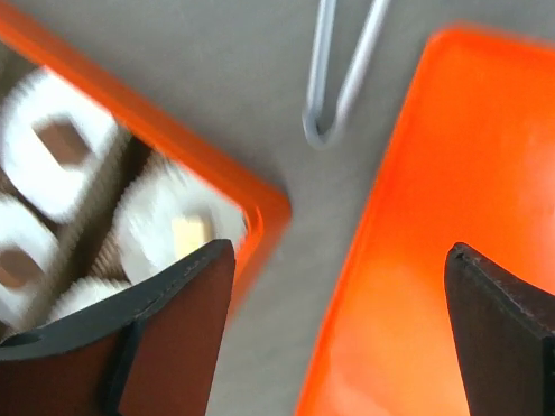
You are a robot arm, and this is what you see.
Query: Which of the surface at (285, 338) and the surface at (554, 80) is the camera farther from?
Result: The surface at (285, 338) is deeper.
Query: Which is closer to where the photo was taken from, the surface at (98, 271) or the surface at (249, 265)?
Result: The surface at (249, 265), by the look of it.
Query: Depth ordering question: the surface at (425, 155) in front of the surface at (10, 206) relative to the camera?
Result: Yep
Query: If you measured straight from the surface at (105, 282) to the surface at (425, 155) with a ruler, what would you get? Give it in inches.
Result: 9.0 in
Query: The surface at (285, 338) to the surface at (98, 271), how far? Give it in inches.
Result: Straight line: 5.3 in.
